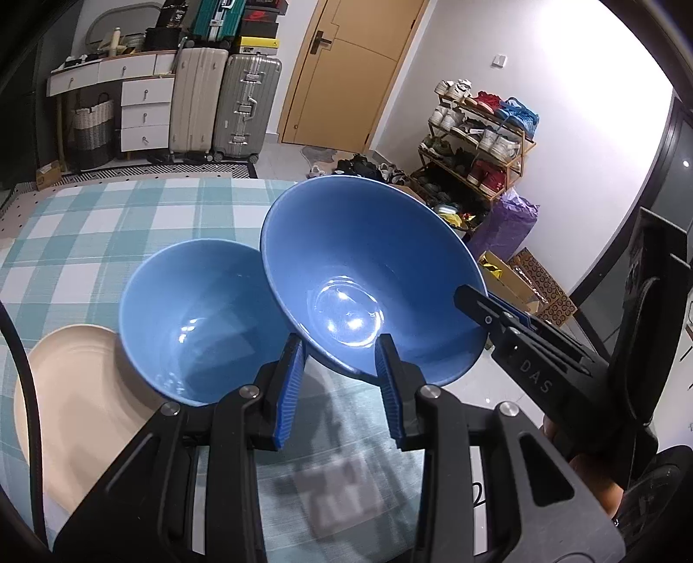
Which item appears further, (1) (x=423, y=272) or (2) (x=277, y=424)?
(1) (x=423, y=272)

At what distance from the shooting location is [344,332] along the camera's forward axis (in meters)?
0.19

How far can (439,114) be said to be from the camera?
54.43 inches

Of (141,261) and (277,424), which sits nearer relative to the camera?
(277,424)

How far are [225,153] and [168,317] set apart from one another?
64.28 inches

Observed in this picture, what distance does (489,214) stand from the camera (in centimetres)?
121.9

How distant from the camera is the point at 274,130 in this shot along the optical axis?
2027 millimetres

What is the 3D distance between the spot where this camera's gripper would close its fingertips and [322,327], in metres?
0.06

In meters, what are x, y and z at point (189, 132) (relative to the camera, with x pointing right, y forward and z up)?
(-0.938, 1.315, 0.867)

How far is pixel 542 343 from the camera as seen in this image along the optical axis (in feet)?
0.36

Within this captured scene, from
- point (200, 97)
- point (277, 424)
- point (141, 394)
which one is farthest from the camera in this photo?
point (200, 97)

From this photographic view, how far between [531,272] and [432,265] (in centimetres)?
142.2

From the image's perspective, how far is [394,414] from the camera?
0.07 m

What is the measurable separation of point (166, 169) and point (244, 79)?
0.72 m

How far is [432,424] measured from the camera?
0.06 meters

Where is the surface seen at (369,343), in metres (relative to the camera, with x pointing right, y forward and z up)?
(0.022, 0.191, -0.055)

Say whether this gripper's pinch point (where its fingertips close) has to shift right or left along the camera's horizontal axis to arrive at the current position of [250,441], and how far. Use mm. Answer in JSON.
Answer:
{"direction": "left", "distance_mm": 25}

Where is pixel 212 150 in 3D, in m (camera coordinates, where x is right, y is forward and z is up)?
(-0.840, 1.500, 0.793)

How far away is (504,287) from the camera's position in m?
0.90

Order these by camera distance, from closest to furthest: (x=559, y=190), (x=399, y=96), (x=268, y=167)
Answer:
1. (x=559, y=190)
2. (x=268, y=167)
3. (x=399, y=96)

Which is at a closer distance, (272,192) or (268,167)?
(272,192)

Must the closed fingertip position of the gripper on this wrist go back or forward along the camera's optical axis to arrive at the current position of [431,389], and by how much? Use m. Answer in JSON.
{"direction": "back", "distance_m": 0.055}

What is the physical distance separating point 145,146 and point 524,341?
75.93 inches

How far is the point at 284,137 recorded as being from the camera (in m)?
2.10

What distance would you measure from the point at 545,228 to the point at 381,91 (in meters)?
1.86

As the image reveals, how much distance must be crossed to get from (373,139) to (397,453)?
8.839 ft

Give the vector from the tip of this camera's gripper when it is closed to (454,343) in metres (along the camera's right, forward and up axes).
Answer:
(0.080, 0.037, -0.017)
